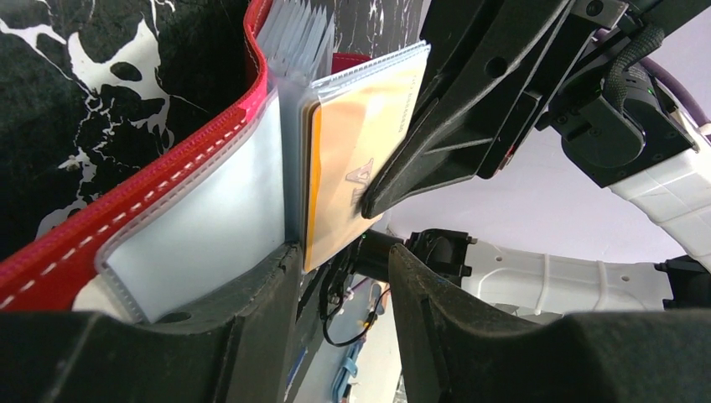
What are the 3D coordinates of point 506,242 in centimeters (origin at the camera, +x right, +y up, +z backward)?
(32.0, -7.5, -73.3)

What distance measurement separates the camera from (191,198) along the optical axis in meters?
0.087

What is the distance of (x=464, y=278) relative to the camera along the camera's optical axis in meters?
0.425

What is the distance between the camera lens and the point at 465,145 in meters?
0.167

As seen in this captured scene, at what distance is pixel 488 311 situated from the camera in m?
0.077

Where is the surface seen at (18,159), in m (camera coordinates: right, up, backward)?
(-0.074, 0.010, -0.081)

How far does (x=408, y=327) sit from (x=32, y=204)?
9.9cm

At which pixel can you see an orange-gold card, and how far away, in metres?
(344, 167), 0.130 metres

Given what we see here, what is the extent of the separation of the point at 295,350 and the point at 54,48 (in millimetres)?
334

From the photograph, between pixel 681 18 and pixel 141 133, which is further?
pixel 681 18

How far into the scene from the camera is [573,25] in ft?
0.491

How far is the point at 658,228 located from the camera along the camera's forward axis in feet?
1.953

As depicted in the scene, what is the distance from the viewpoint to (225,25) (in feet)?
0.436

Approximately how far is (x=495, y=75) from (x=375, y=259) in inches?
14.09

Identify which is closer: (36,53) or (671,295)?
(36,53)

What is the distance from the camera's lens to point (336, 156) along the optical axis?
123mm

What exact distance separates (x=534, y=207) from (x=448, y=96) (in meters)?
0.594

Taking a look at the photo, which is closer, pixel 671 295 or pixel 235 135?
pixel 235 135
